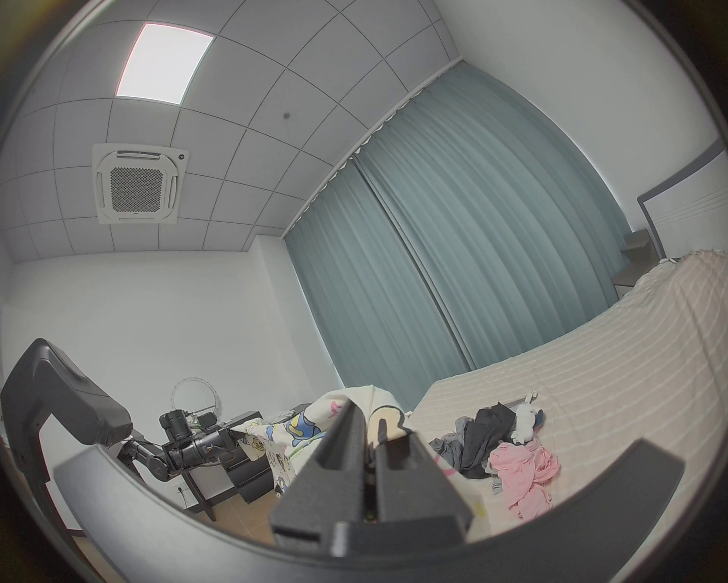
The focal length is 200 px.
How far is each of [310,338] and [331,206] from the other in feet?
5.569

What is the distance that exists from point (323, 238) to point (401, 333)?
148.9 centimetres

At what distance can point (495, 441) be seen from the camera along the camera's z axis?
0.430 meters

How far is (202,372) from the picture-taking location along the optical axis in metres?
1.640

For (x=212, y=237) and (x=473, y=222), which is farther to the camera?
(x=212, y=237)

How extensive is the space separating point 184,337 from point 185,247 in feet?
4.022

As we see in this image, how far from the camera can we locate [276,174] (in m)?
1.884

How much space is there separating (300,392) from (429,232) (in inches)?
91.09

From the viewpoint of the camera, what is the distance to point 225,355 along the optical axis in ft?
6.283

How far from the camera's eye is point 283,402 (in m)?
2.123

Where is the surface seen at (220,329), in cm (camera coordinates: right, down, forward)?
(-172.8, 45.5, 202.3)

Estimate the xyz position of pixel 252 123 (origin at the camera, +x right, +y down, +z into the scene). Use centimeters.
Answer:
(-96.9, -146.2, 122.8)

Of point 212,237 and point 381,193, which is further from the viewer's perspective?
point 212,237

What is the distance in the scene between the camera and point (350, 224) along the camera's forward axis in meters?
2.137

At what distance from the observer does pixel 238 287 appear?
2452 millimetres

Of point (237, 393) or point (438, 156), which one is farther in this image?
point (237, 393)

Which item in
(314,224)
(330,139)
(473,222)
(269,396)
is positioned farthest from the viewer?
(314,224)

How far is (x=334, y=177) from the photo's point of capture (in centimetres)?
224.9

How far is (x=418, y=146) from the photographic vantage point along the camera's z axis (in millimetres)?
1589

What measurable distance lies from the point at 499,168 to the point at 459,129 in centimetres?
53.2

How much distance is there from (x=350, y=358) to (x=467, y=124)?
274.4cm

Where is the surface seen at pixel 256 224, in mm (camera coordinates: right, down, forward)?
(-1491, -931, 2434)

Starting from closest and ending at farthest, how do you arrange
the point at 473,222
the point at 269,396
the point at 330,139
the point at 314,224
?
the point at 473,222 → the point at 330,139 → the point at 269,396 → the point at 314,224
